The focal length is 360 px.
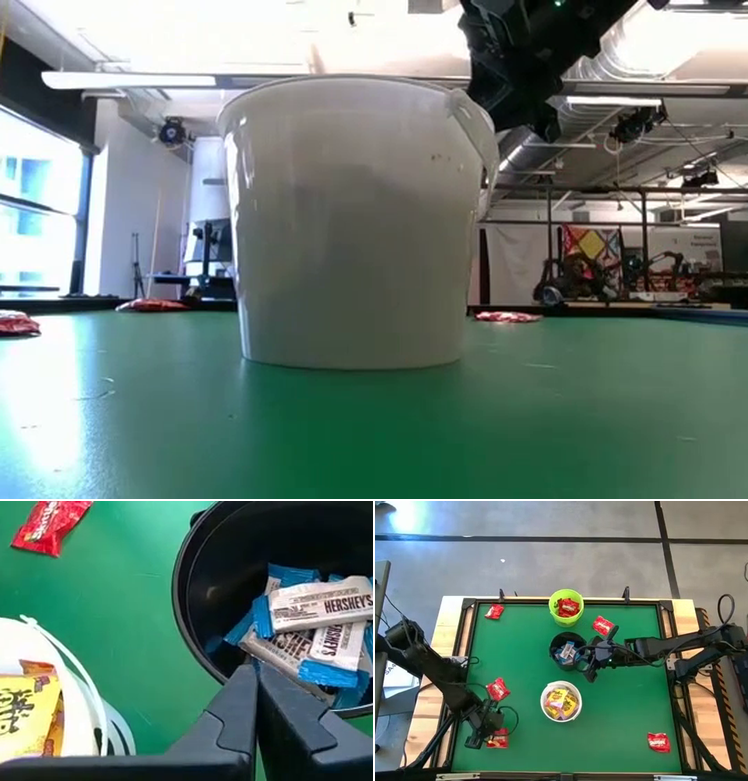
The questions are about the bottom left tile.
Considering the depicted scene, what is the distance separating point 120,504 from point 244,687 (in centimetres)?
36.1

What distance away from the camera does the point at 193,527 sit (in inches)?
7.95

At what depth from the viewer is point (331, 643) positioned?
215 millimetres

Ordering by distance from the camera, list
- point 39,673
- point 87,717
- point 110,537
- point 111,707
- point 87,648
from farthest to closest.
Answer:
1. point 110,537
2. point 87,648
3. point 111,707
4. point 39,673
5. point 87,717

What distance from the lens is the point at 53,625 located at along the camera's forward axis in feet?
1.159

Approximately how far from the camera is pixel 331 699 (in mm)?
216

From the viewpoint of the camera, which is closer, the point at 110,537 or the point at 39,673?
the point at 39,673

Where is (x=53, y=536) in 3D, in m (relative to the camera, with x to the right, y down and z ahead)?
(-0.140, -0.112, 0.392)

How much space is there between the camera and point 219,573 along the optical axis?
235mm

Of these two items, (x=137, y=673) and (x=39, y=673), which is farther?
(x=137, y=673)

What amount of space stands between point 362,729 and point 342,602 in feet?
0.298

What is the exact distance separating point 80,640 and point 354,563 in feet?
0.790

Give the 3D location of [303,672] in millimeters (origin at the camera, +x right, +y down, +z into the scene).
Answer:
(71, 19, 213)

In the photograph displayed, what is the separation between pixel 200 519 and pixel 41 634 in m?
0.109

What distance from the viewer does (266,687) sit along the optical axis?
0.085 meters

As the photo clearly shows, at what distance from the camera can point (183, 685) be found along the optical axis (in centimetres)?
29.2

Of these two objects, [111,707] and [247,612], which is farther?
[111,707]

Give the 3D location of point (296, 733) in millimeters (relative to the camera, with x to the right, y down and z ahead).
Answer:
(20, 17, 64)

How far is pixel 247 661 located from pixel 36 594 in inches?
9.29

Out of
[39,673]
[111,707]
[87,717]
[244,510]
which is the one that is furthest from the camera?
[111,707]

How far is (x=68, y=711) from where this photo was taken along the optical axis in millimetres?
181

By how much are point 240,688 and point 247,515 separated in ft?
0.540

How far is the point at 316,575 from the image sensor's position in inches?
9.90
